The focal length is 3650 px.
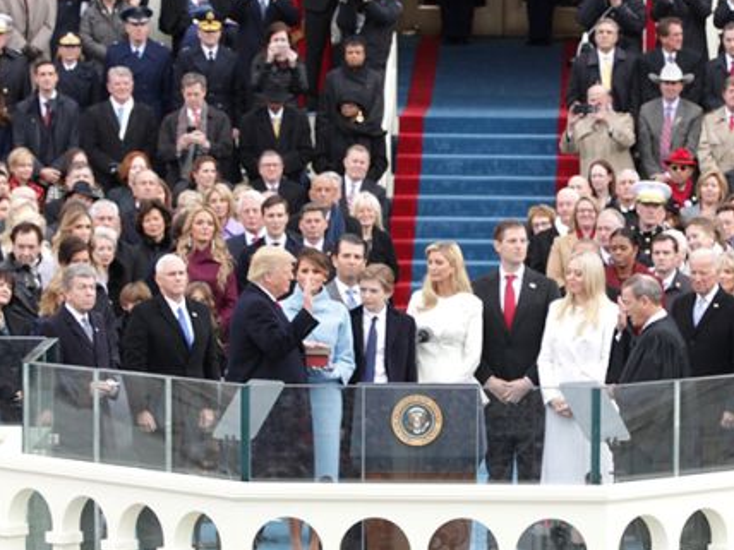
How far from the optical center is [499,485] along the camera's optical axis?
15324mm

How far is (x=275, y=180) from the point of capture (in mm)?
23502

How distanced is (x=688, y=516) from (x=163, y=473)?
7.43 feet

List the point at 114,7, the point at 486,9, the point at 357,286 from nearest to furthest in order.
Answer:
the point at 357,286 < the point at 114,7 < the point at 486,9

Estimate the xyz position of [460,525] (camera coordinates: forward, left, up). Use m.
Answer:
(15.47, -0.40, -1.06)

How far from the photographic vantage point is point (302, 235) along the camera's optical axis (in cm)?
2110

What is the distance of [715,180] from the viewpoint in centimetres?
2215

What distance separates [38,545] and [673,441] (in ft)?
9.98

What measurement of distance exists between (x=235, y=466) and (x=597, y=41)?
33.3 feet

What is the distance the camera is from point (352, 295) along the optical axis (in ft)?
60.5

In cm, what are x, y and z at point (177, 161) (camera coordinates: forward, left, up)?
(2433, 126, 75)

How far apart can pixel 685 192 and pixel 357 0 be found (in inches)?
136

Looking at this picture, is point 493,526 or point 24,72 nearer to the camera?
point 493,526

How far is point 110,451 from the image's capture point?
1604cm

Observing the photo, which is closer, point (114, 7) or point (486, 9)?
point (114, 7)

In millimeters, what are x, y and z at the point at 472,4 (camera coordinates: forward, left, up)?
(30206, -872, 2239)

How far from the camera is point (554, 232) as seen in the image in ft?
69.2

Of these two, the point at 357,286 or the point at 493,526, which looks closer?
the point at 493,526

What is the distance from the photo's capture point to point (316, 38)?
26.8m

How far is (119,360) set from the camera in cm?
1799

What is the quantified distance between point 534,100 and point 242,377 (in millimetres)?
10288

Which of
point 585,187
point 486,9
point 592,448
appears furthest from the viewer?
point 486,9

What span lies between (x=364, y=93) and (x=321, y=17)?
191 cm
